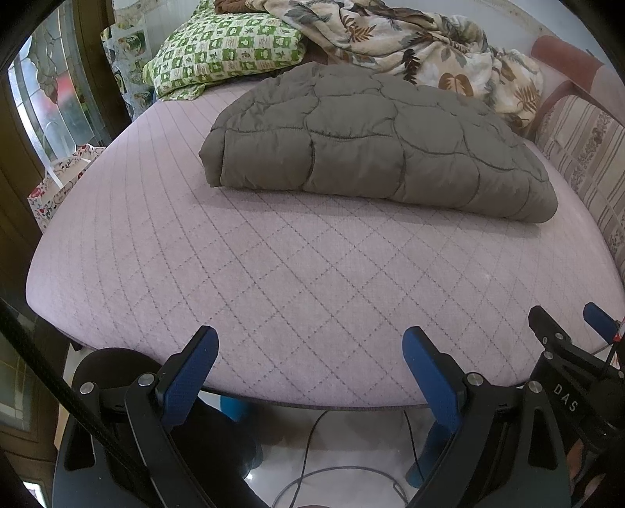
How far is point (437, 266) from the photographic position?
233mm

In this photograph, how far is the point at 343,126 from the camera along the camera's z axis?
0.225 meters

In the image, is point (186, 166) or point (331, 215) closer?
point (331, 215)

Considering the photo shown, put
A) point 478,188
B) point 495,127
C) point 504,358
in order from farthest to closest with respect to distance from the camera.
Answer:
point 495,127
point 478,188
point 504,358

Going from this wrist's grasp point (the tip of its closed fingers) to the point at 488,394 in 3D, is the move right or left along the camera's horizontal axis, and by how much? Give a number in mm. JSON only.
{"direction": "right", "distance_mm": 60}

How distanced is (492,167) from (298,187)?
0.246m

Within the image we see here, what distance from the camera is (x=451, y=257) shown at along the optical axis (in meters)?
0.239

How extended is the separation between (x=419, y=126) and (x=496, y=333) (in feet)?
0.810

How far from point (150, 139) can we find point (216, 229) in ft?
1.350

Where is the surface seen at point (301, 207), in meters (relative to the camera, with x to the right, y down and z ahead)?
(-0.011, -0.063, 0.280)

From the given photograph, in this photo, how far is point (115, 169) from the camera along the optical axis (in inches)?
14.45

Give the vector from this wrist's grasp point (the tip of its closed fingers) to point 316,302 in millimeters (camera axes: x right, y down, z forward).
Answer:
(5, 2, 84)

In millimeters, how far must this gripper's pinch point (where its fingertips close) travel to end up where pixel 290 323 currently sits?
80

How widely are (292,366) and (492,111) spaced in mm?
576

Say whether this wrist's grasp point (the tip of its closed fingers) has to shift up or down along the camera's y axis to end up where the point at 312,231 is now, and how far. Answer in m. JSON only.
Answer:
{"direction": "up", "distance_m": 0.066}

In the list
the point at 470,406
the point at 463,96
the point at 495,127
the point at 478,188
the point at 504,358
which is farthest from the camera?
the point at 463,96

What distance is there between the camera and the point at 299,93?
10.91 inches

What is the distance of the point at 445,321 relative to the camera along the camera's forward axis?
0.202 meters

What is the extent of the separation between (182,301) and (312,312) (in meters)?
0.129

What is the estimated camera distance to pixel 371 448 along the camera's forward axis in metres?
0.447

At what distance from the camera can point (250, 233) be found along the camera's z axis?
0.842 feet

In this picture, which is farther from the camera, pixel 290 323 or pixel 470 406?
pixel 290 323

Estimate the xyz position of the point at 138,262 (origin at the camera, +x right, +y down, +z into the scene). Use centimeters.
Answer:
(-20.8, 0.2, 23.6)

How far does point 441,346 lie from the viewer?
19.0 cm

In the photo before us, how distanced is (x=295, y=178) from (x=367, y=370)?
206mm

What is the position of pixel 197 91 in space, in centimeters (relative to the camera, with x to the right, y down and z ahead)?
(-34.2, -51.0, 53.3)

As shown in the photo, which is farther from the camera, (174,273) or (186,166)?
(186,166)
